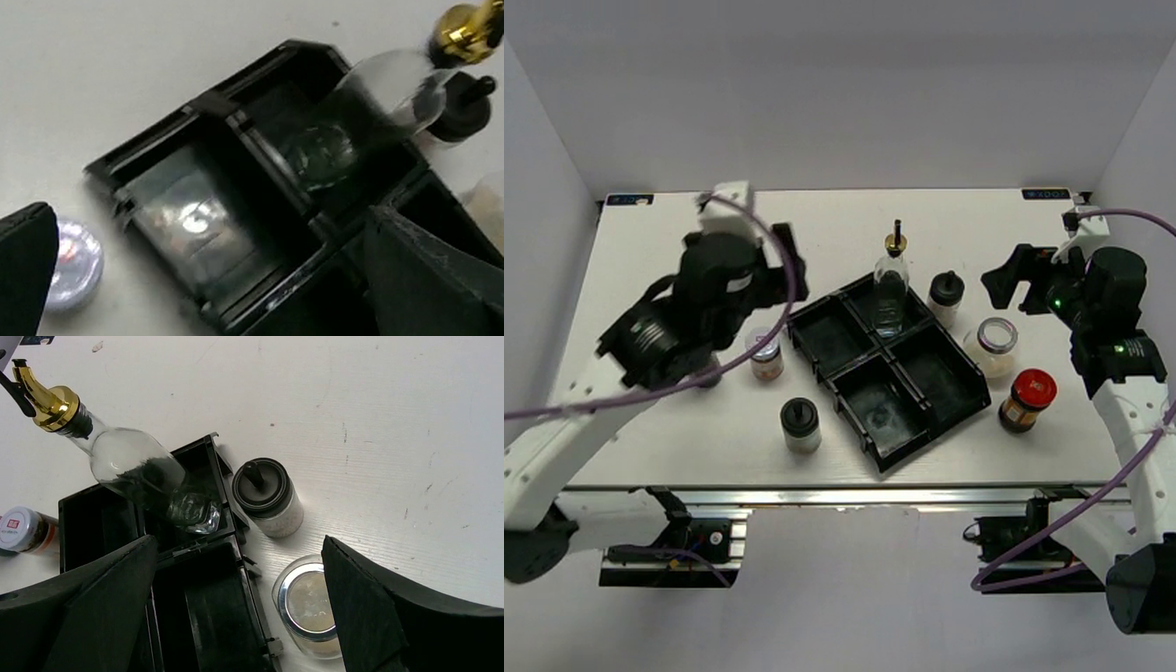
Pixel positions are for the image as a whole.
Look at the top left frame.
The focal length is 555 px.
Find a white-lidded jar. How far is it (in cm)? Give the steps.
Location: (75, 260)
Opposite edges: (71, 308), (84, 224)
Size in the image = sqrt((84 - 71)**2 + (308 - 224)**2) = 85 px
Actual size ~ 5.7 cm
Distance from the camera = focal length * actual size / size in the image = 555 * 5.7 / 85 = 37.2 cm
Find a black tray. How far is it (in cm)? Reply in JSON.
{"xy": [115, 173], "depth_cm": 46.3}
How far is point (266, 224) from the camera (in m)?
0.500
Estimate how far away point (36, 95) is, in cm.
50.4
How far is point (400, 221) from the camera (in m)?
0.127
